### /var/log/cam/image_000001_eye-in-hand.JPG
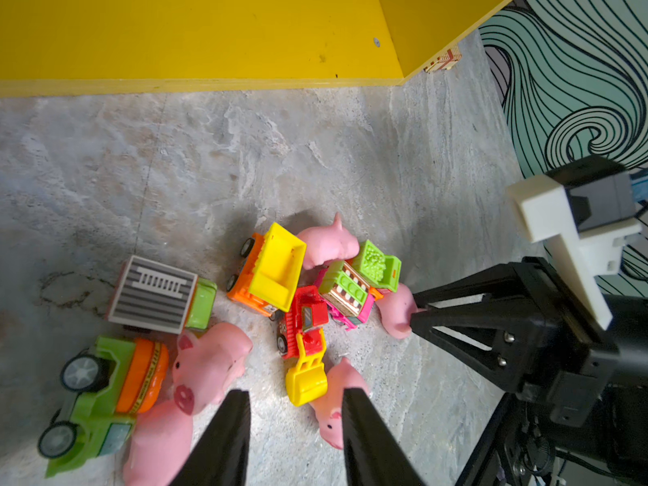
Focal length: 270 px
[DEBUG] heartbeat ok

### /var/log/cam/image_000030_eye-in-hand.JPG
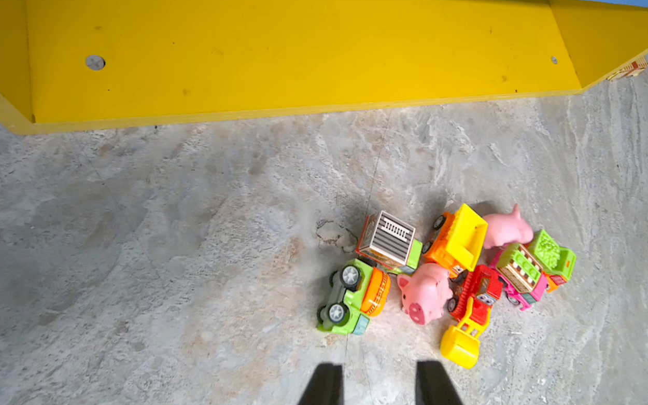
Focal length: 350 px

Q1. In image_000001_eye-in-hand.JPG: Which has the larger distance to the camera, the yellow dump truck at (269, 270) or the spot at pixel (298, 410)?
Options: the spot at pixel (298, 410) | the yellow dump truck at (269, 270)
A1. the spot at pixel (298, 410)

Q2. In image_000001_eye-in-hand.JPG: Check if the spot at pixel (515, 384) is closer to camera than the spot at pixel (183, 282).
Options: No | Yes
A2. No

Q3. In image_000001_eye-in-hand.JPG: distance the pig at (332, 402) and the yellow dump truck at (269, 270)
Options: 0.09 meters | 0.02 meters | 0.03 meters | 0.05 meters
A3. 0.09 meters

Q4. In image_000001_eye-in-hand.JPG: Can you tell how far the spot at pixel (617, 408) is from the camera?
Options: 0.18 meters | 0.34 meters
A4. 0.34 meters

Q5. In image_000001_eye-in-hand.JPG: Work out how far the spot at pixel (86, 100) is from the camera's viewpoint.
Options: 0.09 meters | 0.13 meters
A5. 0.13 meters

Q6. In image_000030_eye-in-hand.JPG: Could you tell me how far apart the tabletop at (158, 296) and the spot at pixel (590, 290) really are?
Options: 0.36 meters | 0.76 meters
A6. 0.36 meters

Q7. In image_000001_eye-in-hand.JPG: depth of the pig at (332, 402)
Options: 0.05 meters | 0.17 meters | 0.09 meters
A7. 0.17 meters

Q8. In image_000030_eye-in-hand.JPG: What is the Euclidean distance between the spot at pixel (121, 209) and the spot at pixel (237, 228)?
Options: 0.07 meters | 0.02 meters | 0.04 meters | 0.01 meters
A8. 0.07 meters

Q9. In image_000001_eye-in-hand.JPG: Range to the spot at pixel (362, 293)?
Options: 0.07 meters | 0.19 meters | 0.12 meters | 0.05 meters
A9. 0.19 meters

